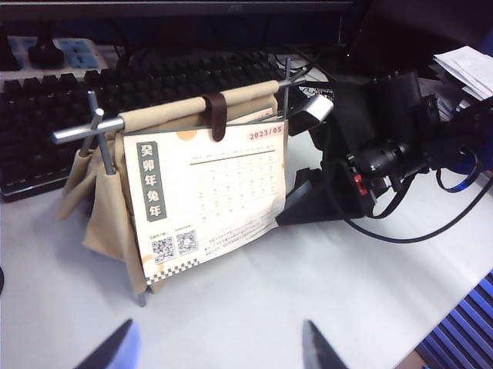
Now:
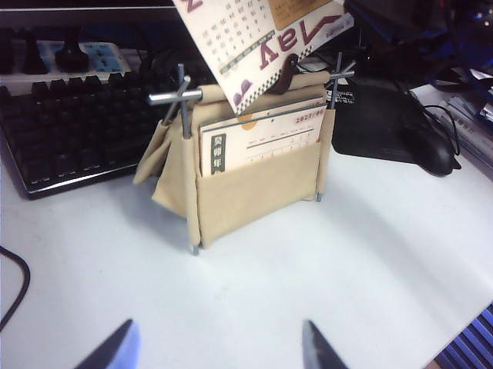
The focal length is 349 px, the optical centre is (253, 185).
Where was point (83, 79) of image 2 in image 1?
[58, 77]
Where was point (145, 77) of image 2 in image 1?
[122, 74]
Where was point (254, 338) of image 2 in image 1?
[237, 338]
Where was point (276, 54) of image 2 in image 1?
moved
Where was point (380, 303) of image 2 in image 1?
[361, 298]
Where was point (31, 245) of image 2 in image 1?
[6, 250]
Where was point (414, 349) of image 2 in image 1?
[394, 343]
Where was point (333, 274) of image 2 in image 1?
[316, 271]
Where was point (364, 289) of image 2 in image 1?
[346, 285]
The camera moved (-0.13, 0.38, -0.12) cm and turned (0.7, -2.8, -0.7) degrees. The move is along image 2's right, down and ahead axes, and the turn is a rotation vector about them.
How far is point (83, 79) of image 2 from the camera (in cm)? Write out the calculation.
Same point in image 1: (58, 77)
Lens distortion: small
With the camera's turn undone = (58, 77) rotated by (-0.7, 2.8, 0.7) degrees = (82, 82)
Parallax in y = 82 - 79 = 3 px, too small to triangulate
Depth ≈ 43.5 cm
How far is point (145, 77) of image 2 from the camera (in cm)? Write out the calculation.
Same point in image 1: (122, 74)
Lens distortion: small
With the camera's turn undone = (122, 74) rotated by (-0.7, 2.8, 0.7) degrees = (143, 79)
Parallax in x = 143 - 145 = -2 px, too small to triangulate
Depth ≈ 46.0 cm
